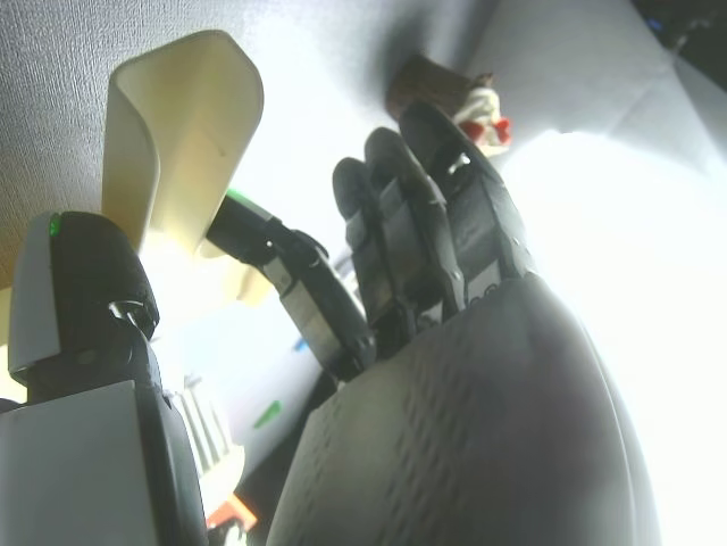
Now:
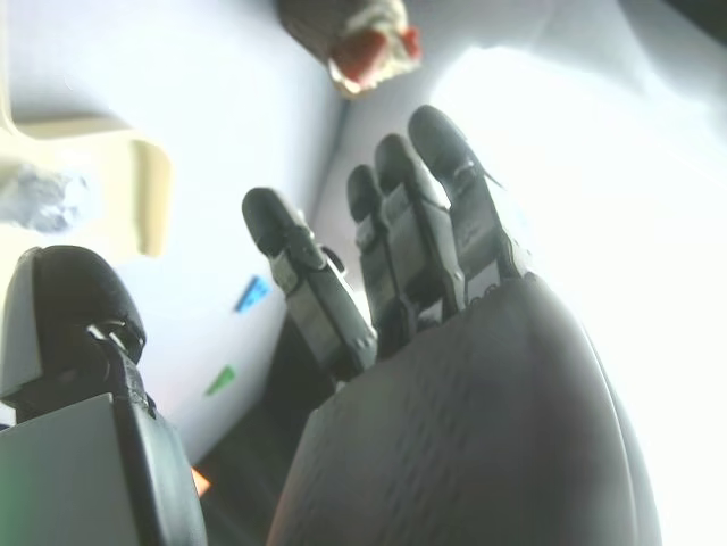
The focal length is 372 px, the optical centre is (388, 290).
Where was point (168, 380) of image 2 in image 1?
[231, 413]
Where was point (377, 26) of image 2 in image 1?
[477, 119]
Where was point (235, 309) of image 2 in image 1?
[295, 349]
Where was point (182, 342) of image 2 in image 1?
[250, 378]
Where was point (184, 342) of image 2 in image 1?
[252, 378]
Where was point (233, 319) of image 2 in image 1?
[292, 356]
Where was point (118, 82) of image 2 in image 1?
[266, 164]
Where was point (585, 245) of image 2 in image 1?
[647, 307]
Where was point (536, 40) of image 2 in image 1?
[611, 128]
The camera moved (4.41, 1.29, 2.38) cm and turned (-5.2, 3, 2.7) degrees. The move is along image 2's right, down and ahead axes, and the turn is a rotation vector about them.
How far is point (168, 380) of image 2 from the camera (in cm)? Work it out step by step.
Same point in image 1: (231, 413)
Lens distortion: small
Without the rotation = (231, 413) rotated by (5.2, -3, -2.7) degrees = (217, 387)
Disparity in x = 217 - 168 = 49 px
Pixels from centre = 217 - 388 = -171 px
Depth = (focal length × move right - pixels from centre × move ahead) / disparity = (372 × 4.41 - (-171) × 2.38) / 49 = (1640.52 - (-406.98)) / 49 = 2047.5 / 49 = 41.8 cm
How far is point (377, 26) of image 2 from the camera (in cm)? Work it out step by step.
Same point in image 1: (477, 119)
Lens distortion: small
Without the rotation = (477, 119) rotated by (5.2, -3, -2.7) degrees = (451, 75)
Disparity in x = 451 - 377 = 74 px
Pixels from centre = 451 - 388 = 63 px
Depth = (focal length × move right - pixels from centre × move ahead) / disparity = (372 × 4.41 - 63 × 2.38) / 74 = (1640.52 - 149.94) / 74 = 1490.58 / 74 = 20.1 cm
